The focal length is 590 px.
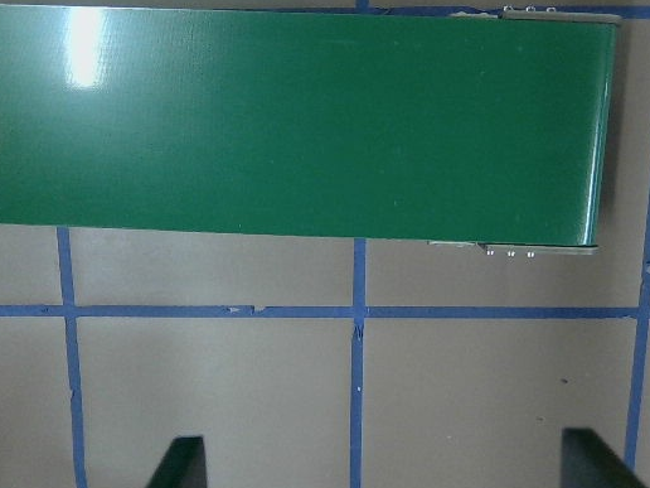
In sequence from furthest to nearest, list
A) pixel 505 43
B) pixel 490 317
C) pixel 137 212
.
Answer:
1. pixel 490 317
2. pixel 137 212
3. pixel 505 43

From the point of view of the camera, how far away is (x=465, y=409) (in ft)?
1.658

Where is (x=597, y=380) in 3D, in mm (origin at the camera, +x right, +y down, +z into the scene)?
(232, 116, 497)

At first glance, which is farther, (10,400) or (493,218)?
(10,400)

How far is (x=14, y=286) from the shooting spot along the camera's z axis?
19.67 inches

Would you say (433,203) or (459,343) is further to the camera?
(459,343)

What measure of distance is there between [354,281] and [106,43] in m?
0.257

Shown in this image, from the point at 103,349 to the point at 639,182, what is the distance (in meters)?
0.465

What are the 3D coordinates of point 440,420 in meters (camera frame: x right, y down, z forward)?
(0.100, 0.153, 0.508)

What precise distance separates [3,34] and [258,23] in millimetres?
174

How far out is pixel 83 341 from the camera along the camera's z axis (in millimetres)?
507

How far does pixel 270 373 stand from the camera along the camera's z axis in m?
0.506

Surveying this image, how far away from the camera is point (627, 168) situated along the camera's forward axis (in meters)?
0.462

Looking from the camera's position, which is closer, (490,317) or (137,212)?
(137,212)

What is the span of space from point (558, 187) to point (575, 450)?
29.4cm

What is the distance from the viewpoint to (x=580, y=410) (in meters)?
0.502

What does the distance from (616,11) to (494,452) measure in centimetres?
37.4

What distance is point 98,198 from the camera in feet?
1.347

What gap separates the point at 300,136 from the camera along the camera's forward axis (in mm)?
399

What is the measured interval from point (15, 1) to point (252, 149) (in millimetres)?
234

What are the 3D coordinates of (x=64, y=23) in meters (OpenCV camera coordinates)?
(-0.175, -0.148, 0.394)

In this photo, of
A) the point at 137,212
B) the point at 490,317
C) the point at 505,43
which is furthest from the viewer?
the point at 490,317

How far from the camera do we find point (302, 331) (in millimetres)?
498
